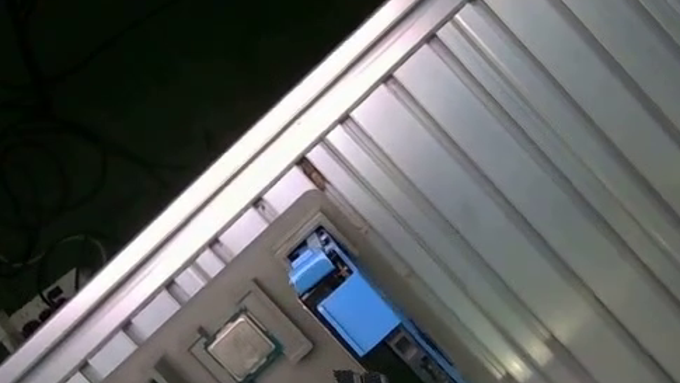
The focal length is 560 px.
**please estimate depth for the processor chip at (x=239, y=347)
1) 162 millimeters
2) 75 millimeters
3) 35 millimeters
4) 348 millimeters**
4

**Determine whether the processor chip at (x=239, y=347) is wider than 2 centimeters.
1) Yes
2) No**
1

